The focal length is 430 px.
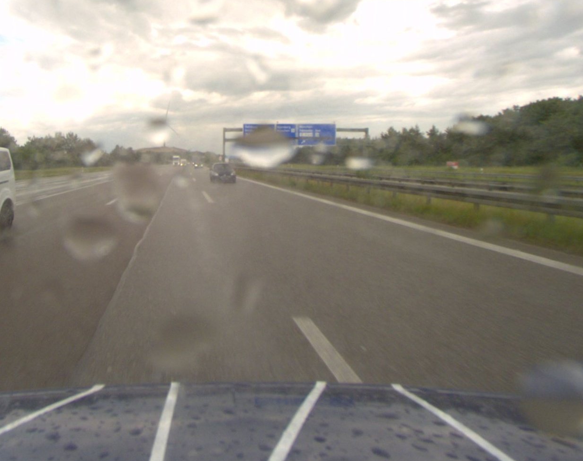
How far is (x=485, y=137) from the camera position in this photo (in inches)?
3549

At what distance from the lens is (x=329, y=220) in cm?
1208

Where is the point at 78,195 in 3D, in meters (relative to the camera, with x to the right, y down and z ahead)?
(-10.69, -1.58, 19.67)

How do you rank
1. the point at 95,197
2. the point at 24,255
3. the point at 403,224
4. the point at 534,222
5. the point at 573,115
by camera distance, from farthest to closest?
the point at 573,115 > the point at 95,197 > the point at 403,224 > the point at 534,222 > the point at 24,255

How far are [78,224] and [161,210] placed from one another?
12.0ft

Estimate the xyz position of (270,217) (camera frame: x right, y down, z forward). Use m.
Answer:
(-0.76, -0.38, 12.64)

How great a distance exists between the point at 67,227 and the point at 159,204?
5.58 meters

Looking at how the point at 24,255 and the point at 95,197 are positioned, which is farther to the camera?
the point at 95,197

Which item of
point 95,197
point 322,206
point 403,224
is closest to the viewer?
point 403,224

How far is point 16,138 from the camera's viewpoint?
58118mm

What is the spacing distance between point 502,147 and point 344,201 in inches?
3234

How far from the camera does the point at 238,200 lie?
1717 centimetres

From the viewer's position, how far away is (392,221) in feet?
40.1

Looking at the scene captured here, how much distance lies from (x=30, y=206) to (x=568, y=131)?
287 feet

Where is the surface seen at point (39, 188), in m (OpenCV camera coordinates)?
(-16.61, -2.48, 25.10)

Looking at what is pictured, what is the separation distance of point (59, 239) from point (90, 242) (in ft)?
2.93

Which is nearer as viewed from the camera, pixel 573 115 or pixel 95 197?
pixel 95 197

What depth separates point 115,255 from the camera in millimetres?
7329

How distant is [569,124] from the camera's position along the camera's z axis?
277 feet

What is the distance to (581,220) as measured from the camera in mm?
8649

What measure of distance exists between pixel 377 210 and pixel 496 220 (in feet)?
13.5

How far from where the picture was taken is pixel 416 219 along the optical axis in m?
12.3

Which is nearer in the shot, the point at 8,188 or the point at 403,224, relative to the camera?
the point at 8,188
